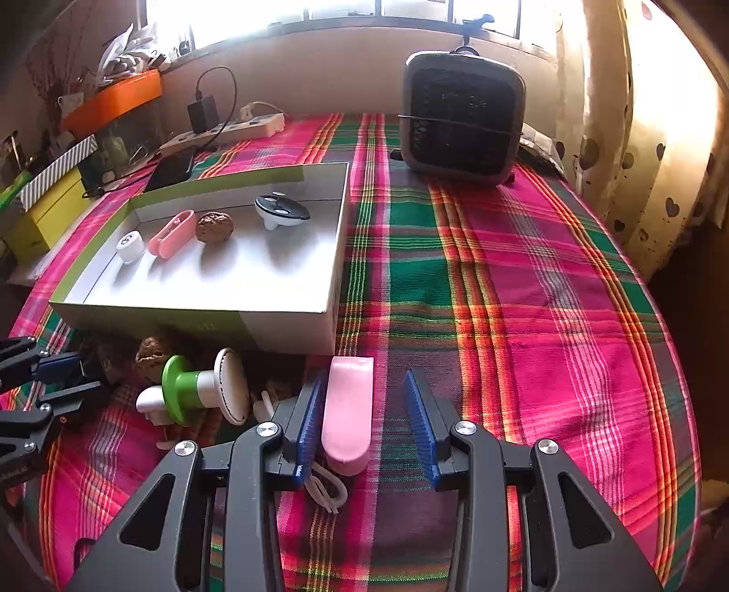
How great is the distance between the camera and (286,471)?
2.47 inches

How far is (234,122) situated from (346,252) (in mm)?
424

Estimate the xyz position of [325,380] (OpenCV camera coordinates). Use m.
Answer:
(-0.015, 0.030, 0.109)

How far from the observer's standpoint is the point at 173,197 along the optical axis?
0.692 ft

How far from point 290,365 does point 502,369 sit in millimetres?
107

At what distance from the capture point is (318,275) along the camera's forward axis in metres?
0.168

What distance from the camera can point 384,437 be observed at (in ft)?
0.364

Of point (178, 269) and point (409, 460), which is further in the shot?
point (178, 269)

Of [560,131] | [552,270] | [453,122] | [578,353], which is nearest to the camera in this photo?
[578,353]

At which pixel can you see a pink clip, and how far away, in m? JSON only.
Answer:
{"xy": [348, 410], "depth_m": 0.098}

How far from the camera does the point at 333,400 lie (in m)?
0.100

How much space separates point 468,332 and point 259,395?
0.112 metres

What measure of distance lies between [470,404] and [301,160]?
302 millimetres

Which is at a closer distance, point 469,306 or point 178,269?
point 469,306

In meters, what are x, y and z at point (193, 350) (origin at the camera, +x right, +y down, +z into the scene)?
(-0.092, 0.024, 0.132)

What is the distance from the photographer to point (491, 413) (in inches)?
4.52

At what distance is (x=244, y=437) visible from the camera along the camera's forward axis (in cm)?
7.0

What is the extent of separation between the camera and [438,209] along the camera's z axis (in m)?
0.218
